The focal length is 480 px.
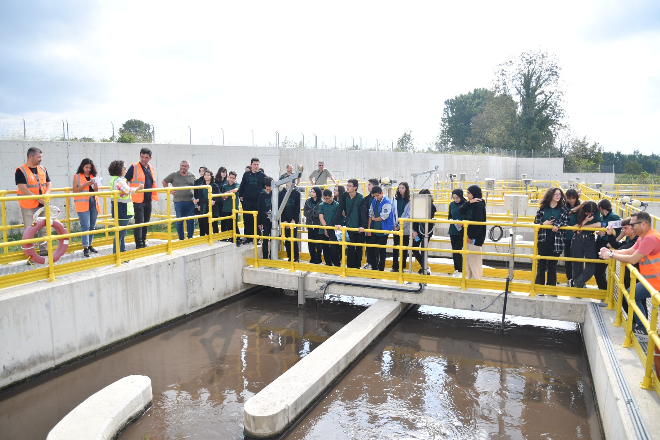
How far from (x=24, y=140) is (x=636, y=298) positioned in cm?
1509

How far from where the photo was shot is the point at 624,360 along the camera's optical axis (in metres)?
5.17

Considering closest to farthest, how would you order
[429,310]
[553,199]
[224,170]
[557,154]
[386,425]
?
[386,425] → [553,199] → [429,310] → [224,170] → [557,154]

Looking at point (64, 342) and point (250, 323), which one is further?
point (250, 323)

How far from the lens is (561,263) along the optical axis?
12.8m

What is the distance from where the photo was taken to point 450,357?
7082 millimetres

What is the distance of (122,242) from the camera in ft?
27.8

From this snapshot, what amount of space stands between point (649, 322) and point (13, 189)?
49.7ft

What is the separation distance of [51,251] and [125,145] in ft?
33.2

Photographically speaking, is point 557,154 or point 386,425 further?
point 557,154

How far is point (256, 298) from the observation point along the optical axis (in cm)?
1011

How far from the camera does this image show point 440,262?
1052 cm

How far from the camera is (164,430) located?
518 cm

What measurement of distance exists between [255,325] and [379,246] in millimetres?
2611

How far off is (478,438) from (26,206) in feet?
24.9

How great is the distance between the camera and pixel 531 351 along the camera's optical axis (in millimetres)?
7336

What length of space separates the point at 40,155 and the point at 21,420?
13.9 feet

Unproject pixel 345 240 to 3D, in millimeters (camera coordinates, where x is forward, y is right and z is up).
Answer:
(9086, 303, -390)

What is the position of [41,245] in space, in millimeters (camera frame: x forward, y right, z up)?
(8406, -5101, -455)

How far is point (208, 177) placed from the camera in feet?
33.8

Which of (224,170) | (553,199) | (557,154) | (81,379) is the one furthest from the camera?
(557,154)

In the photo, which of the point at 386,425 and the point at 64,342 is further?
the point at 64,342

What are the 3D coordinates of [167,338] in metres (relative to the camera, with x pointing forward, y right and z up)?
(7.85, -2.68, -1.96)
